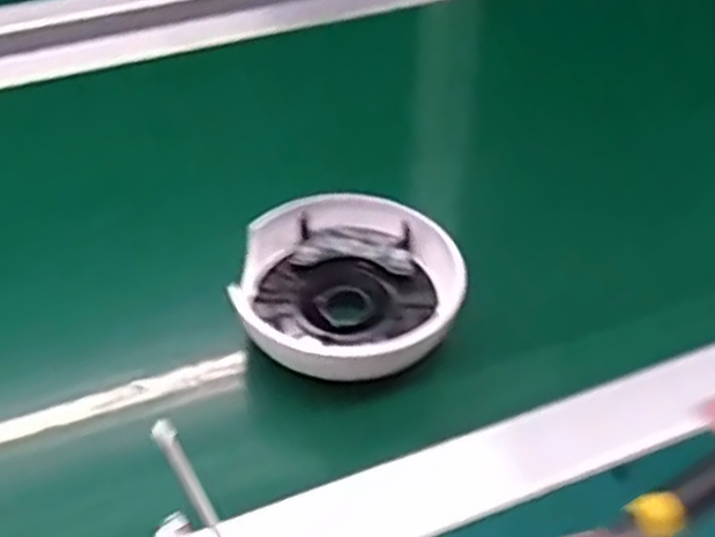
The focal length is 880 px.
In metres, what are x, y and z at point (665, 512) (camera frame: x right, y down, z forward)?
(0.066, 0.052, 0.188)

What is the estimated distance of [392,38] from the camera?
2.923ft

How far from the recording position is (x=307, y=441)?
51.3cm

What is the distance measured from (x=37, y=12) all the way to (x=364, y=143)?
335 millimetres

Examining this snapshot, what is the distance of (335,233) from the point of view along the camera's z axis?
49.3cm

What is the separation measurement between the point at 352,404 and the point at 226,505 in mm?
92

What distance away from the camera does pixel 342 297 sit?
0.48 meters

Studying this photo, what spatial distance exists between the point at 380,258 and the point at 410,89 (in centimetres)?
47.6

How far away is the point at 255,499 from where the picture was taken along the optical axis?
1.644ft

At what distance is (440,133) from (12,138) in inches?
16.79

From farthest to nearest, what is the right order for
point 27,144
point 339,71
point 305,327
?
point 339,71
point 27,144
point 305,327

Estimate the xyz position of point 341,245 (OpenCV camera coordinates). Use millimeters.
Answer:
(-9, -13, 487)

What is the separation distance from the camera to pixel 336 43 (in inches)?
34.71

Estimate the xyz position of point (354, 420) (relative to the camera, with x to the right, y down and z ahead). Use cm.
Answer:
(-0.2, 9.0, 52.1)

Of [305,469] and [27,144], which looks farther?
[27,144]

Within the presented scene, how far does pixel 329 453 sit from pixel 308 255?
0.12 meters

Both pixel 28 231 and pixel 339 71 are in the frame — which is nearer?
pixel 28 231

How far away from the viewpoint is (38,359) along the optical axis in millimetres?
818

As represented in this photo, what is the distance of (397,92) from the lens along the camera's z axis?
3.005 feet

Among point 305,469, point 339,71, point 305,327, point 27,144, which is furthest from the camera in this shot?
point 339,71

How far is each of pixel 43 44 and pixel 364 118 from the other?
0.31 m

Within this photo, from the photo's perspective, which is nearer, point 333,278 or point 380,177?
point 333,278

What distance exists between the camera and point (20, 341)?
2.662 feet
